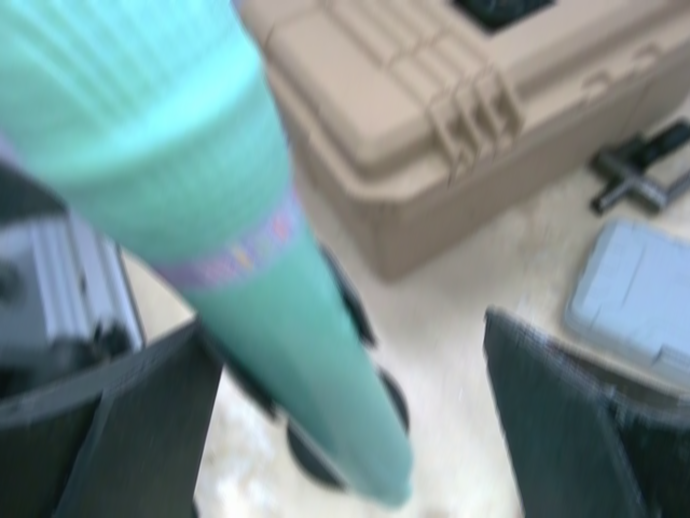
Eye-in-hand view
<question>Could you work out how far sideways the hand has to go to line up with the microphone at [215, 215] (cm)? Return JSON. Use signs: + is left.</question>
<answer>{"left_cm": 2.3}</answer>
